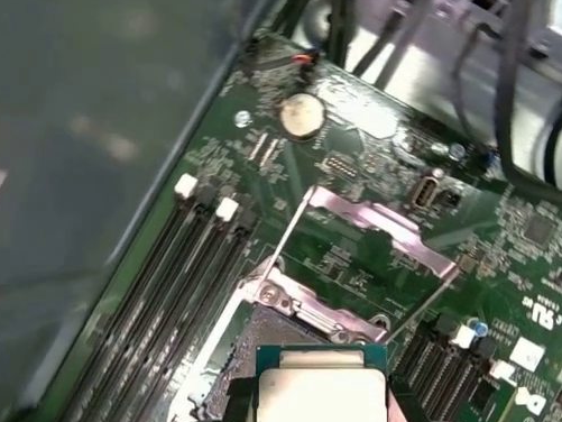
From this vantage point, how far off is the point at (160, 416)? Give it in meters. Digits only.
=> 0.203
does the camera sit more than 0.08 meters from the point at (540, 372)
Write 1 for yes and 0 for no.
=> 1
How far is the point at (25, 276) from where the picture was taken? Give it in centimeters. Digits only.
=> 14.0
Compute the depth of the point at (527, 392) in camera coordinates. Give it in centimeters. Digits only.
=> 19.9
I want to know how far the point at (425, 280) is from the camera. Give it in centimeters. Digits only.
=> 20.3
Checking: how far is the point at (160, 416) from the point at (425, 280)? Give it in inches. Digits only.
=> 5.4
